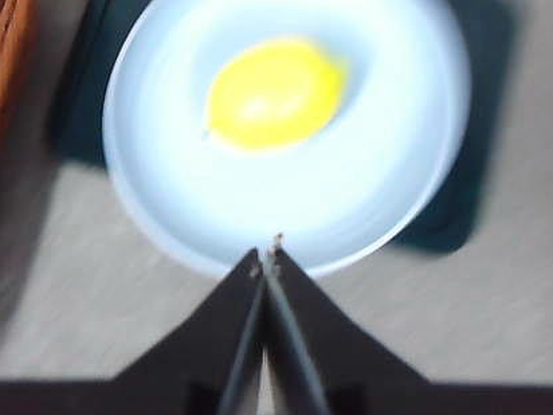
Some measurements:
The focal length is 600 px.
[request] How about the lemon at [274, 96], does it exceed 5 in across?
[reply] Nope.
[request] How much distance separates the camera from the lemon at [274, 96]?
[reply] 11.9 in or so.
